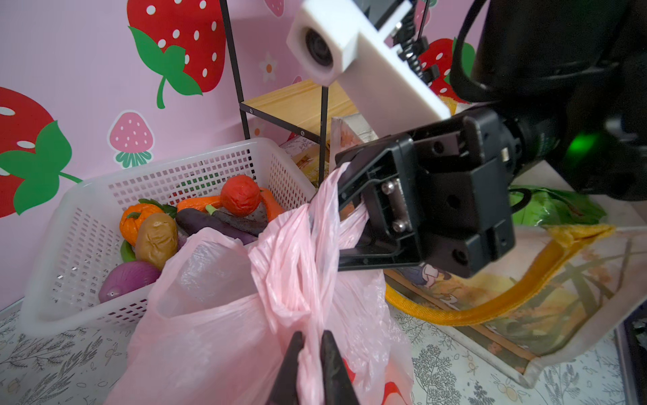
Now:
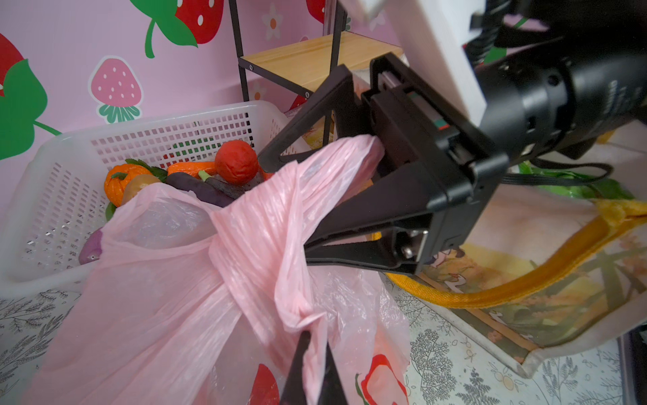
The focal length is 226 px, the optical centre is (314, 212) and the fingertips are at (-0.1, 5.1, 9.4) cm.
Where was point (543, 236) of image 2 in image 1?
[518, 255]
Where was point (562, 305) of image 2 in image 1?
[546, 316]
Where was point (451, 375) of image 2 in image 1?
[455, 389]
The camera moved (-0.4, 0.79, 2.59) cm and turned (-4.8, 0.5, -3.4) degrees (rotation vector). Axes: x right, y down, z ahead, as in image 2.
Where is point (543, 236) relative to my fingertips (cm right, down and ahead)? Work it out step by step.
In image 1: (518, 255)
Lens distortion: small
Corrected for the turn = (518, 255) rotated by (4.8, -0.5, 3.4) degrees = (509, 247)
Shift in x = 509 - 543 = -34 px
Pixels from centre = 509 - 314 = 195 px
Depth = (focal length · move right - pixels from centre · move ahead) / shift = (226 · (-0.4) - 195 · 2.59) / (-34) = (-90.4 - 505.05) / (-34) = -595.45 / (-34) = 17.5 cm
Right of the camera ≈ 17.8 cm
Down from the camera ≈ 1.7 cm
Offset = (right, down, depth) - fingertips = (17.8, 1.7, 17.5) - (-0.1, 5.1, 9.4) = (17.9, -3.4, 8.1) cm
Is that point where the fingertips would close? no
